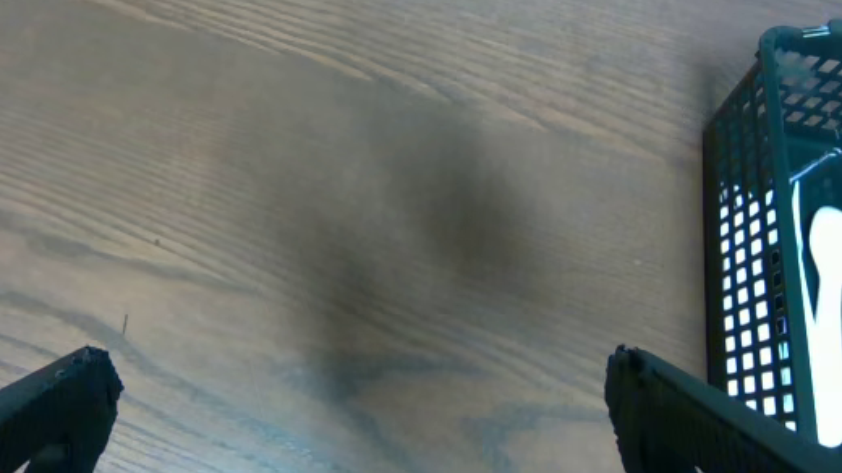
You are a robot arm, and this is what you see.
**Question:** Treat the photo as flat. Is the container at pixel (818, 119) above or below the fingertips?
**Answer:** Above.

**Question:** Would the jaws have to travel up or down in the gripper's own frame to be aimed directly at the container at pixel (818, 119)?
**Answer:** down

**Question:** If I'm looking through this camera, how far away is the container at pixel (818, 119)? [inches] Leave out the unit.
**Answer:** 14.4

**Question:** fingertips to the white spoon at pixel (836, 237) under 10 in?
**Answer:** No.

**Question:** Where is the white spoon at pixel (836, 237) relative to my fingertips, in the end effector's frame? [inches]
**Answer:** right 12.6 / down 4.2 / forward 9.0

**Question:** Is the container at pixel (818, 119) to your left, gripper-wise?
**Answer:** No.

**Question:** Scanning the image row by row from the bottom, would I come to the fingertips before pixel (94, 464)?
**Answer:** No.

